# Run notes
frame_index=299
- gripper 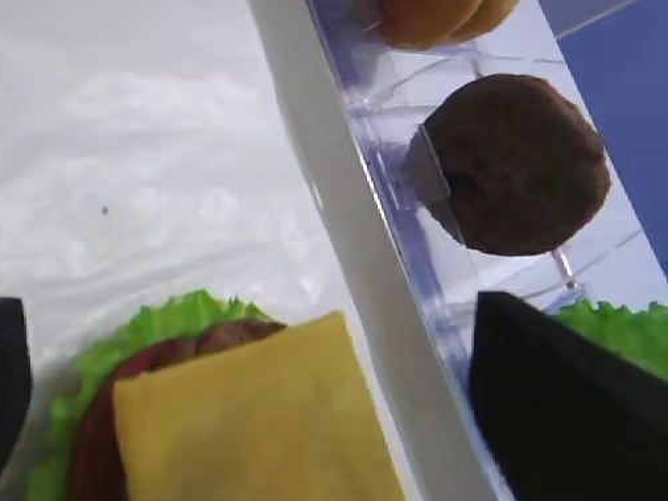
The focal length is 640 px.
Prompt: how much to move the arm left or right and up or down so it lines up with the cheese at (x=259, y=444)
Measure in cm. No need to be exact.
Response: You'd go 0 centimetres to the right and 6 centimetres down.

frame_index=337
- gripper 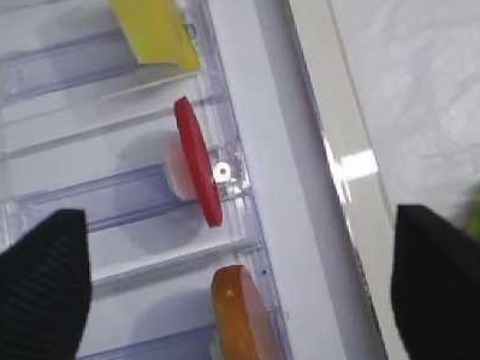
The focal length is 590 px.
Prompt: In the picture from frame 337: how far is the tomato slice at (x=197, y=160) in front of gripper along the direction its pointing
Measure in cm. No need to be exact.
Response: Something like 22 centimetres.

